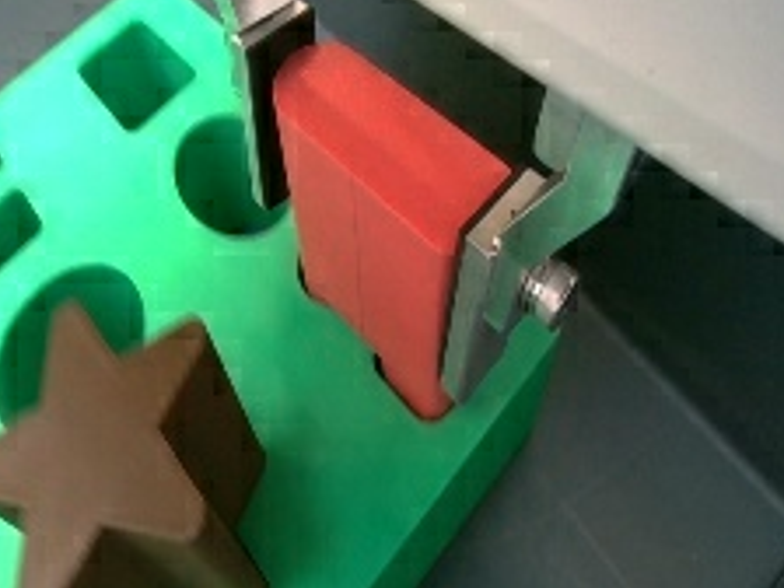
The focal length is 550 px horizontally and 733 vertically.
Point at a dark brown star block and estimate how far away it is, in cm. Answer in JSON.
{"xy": [127, 488], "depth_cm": 11.2}
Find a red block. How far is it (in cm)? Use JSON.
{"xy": [386, 190], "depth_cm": 11.6}
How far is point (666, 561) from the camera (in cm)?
17.6
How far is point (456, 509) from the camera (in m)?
0.166
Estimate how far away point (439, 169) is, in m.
0.117
